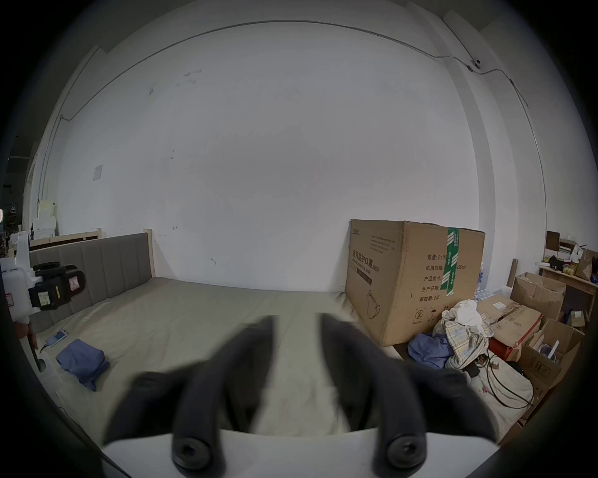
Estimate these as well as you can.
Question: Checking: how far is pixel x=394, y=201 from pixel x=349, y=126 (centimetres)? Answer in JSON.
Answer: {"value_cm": 62.1}

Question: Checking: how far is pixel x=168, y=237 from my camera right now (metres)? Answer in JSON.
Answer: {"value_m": 1.120}

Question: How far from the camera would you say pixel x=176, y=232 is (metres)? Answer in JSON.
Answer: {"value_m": 1.119}

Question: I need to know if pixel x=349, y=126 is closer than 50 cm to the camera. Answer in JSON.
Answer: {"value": false}

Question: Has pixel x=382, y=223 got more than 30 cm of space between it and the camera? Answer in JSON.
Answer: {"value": true}

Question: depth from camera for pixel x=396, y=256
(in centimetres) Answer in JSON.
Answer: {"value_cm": 57.0}

